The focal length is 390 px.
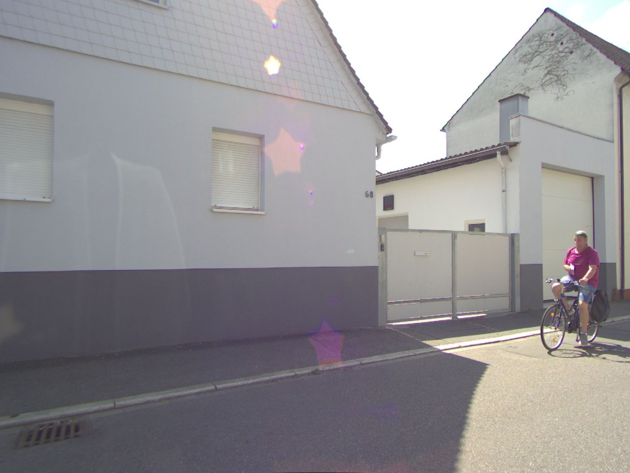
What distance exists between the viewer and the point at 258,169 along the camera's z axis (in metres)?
6.68

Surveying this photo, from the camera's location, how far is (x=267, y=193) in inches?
257

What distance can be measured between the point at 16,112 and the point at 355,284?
18.7 ft

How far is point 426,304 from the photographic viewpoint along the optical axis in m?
8.31

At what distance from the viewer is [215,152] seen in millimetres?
6360

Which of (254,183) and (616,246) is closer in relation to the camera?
(254,183)

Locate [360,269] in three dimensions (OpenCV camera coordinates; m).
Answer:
(0.89, 0.62, 7.46)

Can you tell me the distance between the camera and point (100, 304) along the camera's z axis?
5.31 metres

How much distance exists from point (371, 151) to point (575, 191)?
795 cm

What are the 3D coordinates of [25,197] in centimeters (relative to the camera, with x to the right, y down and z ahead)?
(-368, -48, 499)

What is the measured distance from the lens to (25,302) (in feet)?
16.3

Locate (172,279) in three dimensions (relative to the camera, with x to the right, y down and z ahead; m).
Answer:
(-2.11, 0.61, 5.78)

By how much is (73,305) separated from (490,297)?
850cm

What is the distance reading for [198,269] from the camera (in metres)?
5.99

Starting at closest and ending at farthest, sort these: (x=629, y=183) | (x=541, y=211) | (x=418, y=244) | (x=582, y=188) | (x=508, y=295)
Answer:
(x=418, y=244) → (x=508, y=295) → (x=541, y=211) → (x=582, y=188) → (x=629, y=183)

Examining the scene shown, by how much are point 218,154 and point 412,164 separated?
300 inches

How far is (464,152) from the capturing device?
1043 centimetres

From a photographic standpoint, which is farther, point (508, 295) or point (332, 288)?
point (508, 295)

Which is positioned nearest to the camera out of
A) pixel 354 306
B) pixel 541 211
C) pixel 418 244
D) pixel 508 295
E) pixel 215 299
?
pixel 215 299

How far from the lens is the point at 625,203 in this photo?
41.6 feet

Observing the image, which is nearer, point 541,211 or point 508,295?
point 508,295

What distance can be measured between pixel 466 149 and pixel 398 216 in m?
3.92

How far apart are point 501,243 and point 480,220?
51.2 inches
